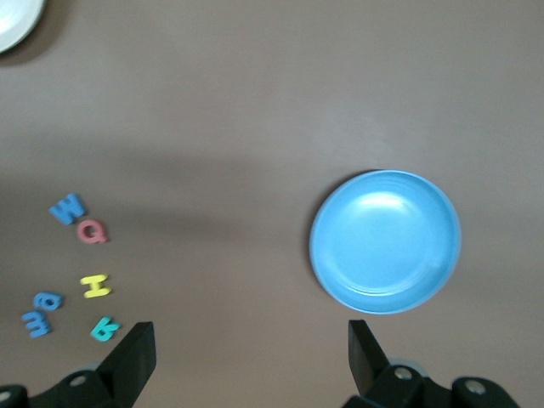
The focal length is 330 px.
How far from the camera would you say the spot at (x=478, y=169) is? 44.5 centimeters
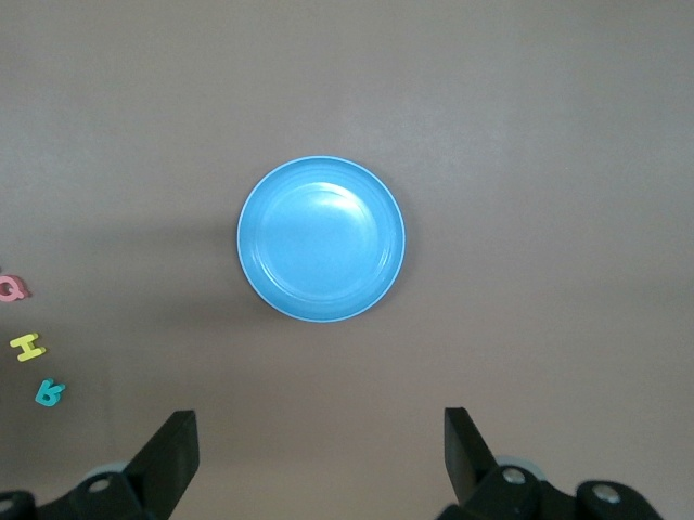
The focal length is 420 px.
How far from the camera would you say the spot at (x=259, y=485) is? 57.6 centimeters
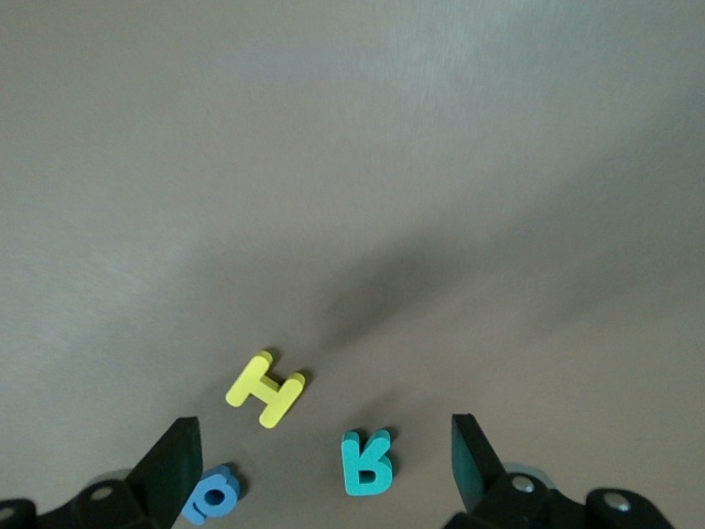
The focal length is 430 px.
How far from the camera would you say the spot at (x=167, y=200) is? 20.4 centimeters
